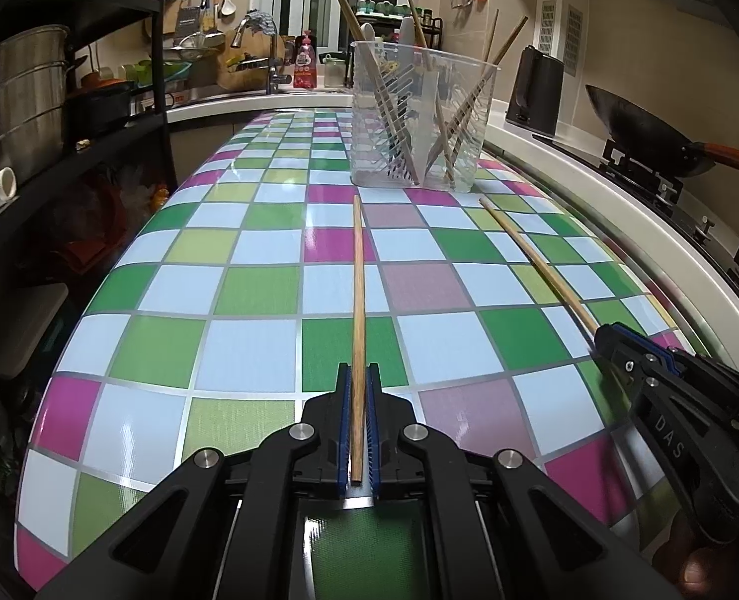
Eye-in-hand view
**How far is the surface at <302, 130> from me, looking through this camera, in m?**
0.507

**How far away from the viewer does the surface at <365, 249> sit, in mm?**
214

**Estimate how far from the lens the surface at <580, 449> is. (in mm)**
108

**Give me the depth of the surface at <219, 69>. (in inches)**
36.4

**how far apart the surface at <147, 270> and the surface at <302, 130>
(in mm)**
454

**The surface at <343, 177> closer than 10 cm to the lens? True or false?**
False.

